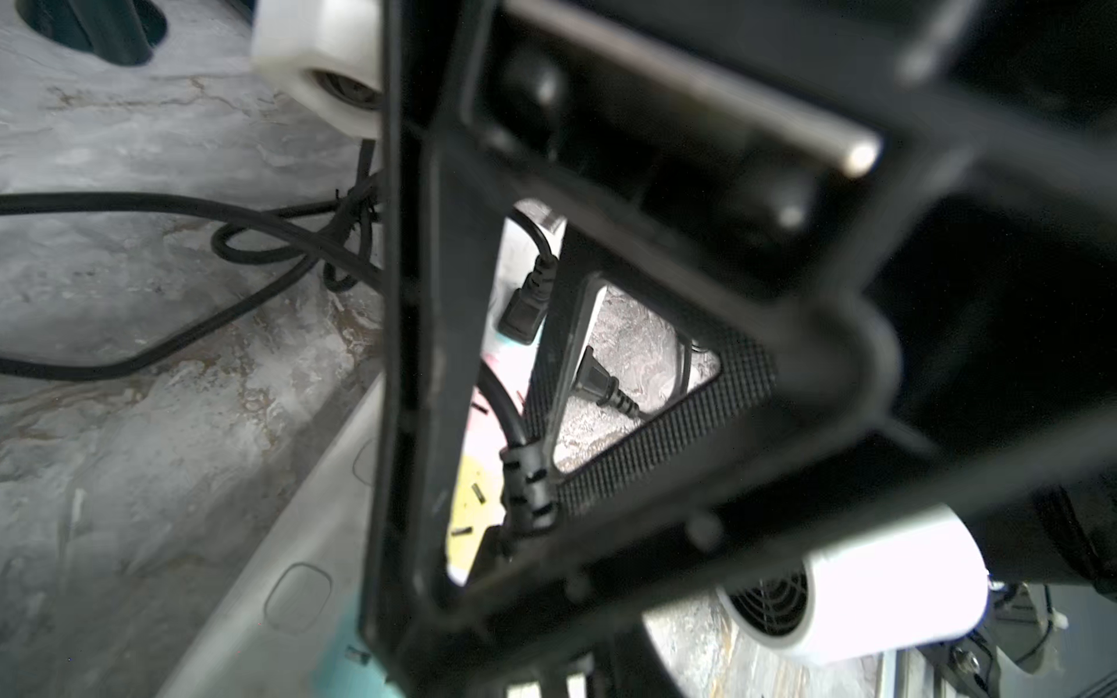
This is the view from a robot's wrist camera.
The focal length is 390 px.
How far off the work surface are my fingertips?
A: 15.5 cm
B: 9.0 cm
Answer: B: 9.0 cm
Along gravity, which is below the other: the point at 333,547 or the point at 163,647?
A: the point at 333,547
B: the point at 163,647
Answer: B: the point at 163,647
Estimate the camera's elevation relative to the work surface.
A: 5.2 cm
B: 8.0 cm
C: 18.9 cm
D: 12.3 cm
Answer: C: 18.9 cm
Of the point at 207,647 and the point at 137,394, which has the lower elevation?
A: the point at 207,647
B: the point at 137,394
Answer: B: the point at 137,394
